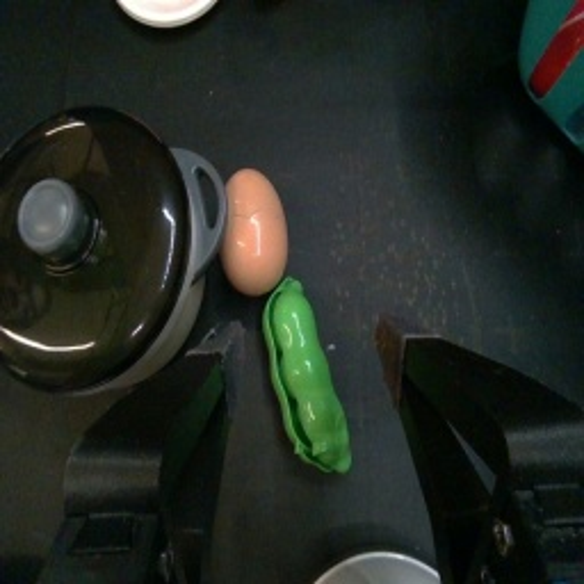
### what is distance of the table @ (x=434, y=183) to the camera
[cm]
~25.6 cm.

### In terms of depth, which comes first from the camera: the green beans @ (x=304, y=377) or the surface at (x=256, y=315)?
The green beans @ (x=304, y=377).

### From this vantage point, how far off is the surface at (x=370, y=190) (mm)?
~256 mm.

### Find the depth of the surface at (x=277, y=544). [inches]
~8.1 in.

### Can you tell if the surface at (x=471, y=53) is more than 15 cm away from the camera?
Yes.

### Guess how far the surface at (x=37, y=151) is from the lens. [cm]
~17.4 cm.

